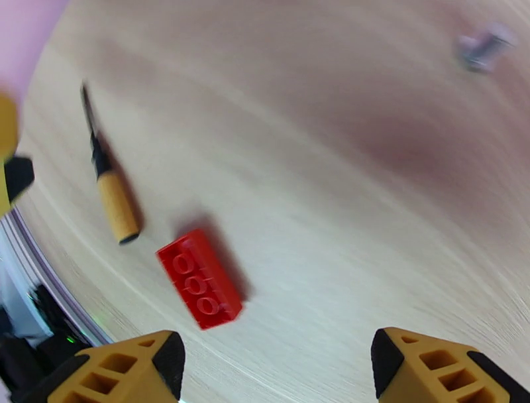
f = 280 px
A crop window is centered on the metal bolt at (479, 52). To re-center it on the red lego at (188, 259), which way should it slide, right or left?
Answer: left
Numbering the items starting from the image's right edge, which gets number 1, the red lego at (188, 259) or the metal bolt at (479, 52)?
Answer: the metal bolt
